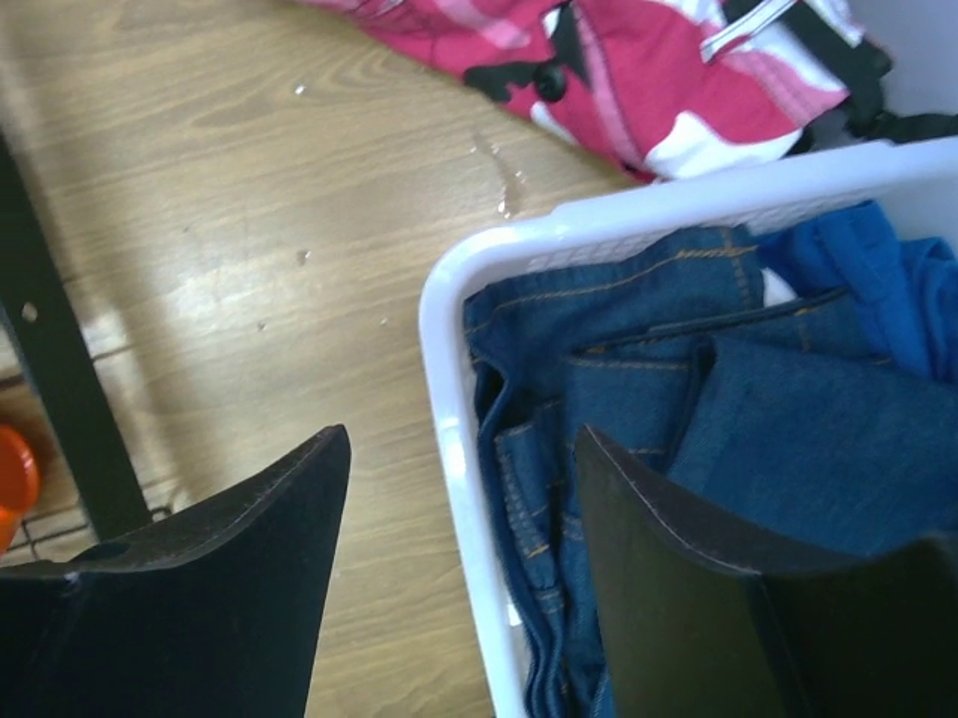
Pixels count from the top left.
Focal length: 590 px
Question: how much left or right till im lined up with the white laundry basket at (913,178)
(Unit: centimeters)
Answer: Right 18.8 centimeters.

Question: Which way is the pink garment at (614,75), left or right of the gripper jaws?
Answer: Right.

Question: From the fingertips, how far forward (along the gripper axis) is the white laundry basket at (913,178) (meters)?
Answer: 0.133 meters.

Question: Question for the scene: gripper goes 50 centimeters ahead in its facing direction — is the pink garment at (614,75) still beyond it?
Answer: No.

